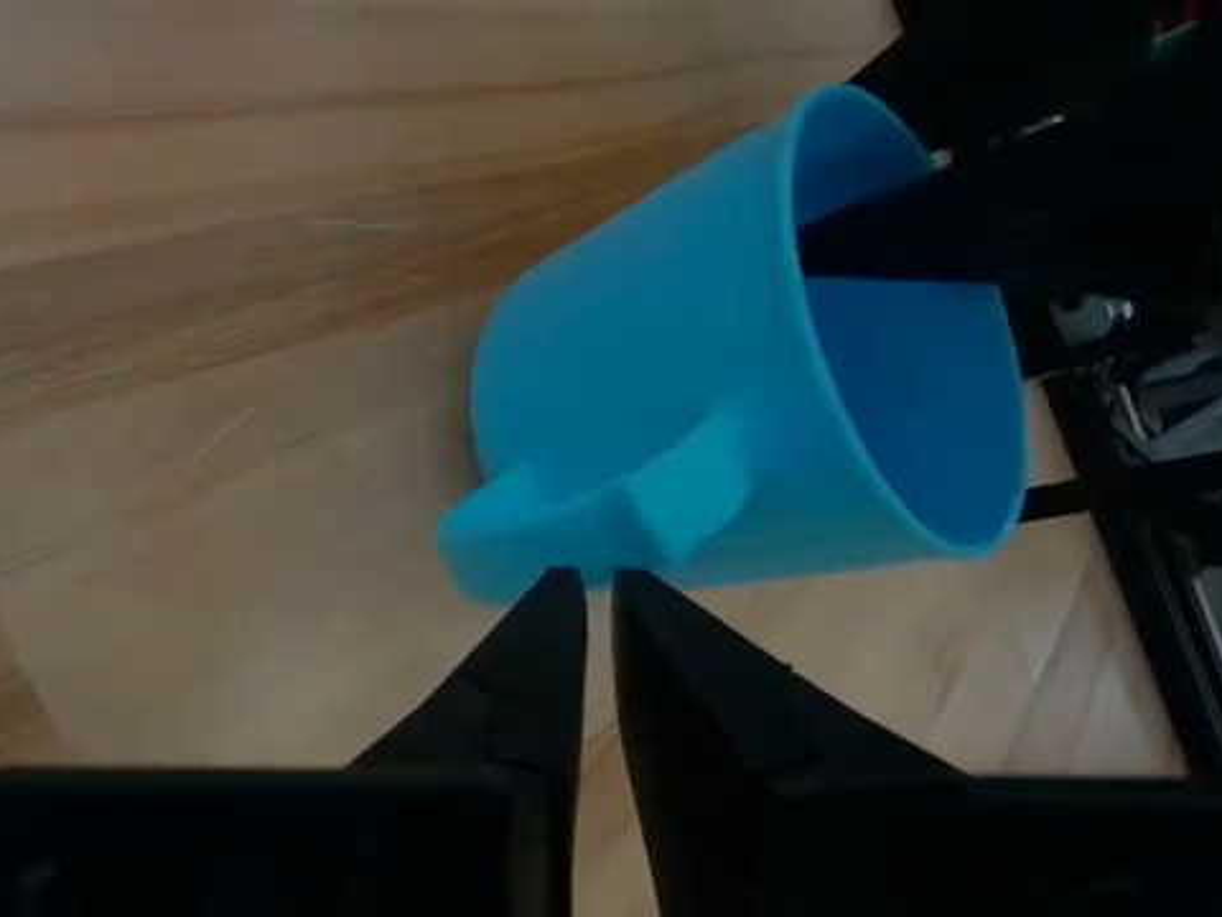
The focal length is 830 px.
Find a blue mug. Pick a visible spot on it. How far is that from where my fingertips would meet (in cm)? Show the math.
Where the fingertips would meet: pixel (600, 610), depth: about 11.0 cm
Blue mug: pixel (749, 419), depth: about 12.8 cm
Forward = object depth - fingertip depth = 12.8 - 11.0 = 1.8 cm
Right of the fingertips: about 2.5 cm
Down from the fingertips: about -2.6 cm
Straight-line distance = sqrt(forward^2 + right^2 + down^2) = sqrt(1.8^2 + 2.5^2 + (-2.6)^2) = 4.0 cm
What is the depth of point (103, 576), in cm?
13.8
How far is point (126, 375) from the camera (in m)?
0.147
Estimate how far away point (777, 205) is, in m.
0.127
